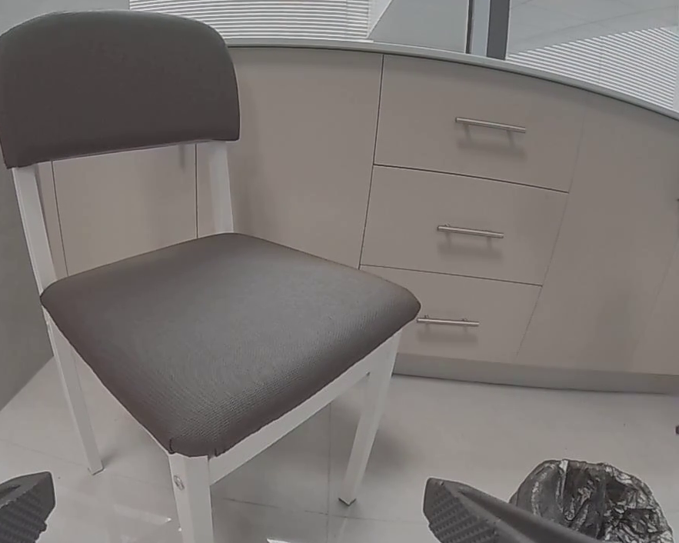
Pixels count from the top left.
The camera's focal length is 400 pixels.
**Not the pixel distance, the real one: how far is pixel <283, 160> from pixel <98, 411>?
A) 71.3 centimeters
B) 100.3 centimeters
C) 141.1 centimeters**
A)

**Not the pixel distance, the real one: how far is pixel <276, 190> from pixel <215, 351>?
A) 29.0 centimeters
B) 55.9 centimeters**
B)

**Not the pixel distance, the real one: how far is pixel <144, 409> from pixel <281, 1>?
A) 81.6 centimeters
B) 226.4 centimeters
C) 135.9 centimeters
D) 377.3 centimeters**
C)

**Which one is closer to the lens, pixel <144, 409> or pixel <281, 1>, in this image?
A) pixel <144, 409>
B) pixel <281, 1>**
A)

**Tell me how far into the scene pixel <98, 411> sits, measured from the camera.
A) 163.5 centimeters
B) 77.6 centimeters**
B)

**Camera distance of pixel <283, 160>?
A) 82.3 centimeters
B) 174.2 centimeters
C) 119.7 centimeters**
A)

